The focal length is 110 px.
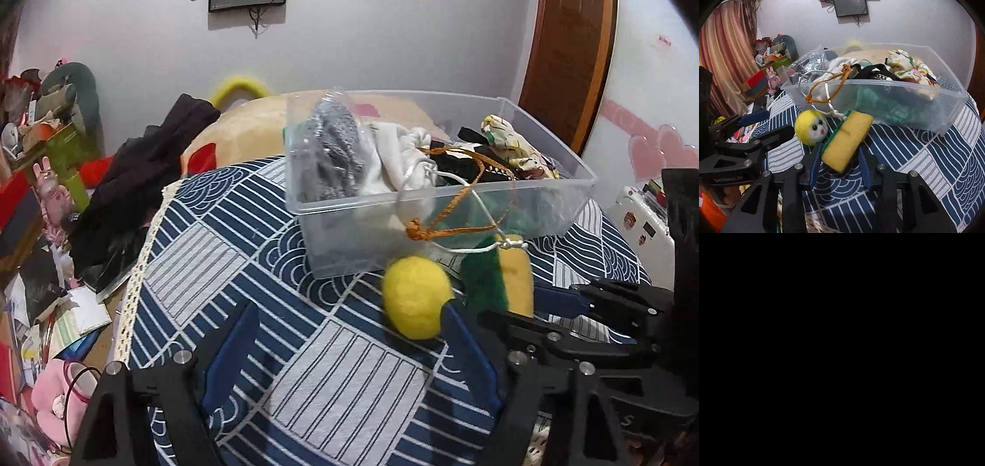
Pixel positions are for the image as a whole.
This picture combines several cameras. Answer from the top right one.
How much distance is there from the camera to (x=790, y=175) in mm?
66

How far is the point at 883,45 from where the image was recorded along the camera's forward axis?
0.586 ft

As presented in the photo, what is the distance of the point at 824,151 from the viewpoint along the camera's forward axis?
111mm

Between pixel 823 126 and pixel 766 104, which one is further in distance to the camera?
pixel 766 104

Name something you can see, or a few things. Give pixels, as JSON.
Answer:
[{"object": "white string", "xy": [831, 109]}, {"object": "clear plastic bin", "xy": [895, 99]}]

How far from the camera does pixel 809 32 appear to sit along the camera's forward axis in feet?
3.983

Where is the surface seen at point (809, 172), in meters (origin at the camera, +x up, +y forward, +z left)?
(-0.039, 0.073, 0.022)

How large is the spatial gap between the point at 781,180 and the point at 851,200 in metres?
0.075

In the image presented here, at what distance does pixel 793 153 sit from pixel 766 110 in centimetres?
9.0

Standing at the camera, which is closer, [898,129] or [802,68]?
[898,129]

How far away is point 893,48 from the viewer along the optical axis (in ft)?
0.568

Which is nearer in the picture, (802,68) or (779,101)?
(802,68)

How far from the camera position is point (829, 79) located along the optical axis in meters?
0.116

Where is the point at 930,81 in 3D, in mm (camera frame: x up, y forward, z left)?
(46, 94, -110)

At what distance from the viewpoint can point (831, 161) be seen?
10.4 centimetres

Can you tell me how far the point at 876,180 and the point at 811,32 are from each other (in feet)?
5.822

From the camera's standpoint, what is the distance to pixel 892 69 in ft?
0.386

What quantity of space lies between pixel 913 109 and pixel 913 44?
158.6 centimetres
